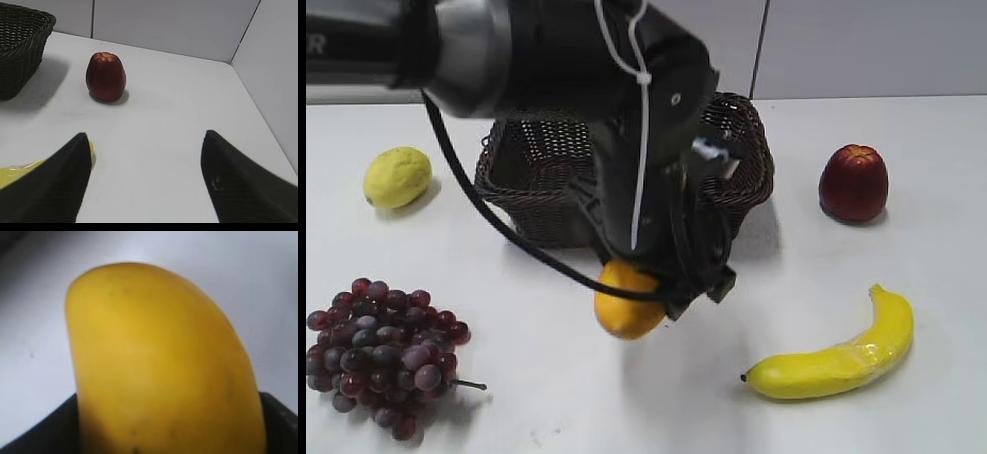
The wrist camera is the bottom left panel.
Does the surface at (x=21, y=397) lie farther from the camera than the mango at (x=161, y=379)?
Yes.
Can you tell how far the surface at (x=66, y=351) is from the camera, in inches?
Approximately 8.5 in.
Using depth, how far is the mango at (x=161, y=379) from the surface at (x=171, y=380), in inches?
Approximately 0.1 in.
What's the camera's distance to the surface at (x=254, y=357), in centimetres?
Approximately 19.6 cm.
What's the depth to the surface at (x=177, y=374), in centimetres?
Approximately 7.7 cm.
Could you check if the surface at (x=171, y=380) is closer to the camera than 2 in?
No.
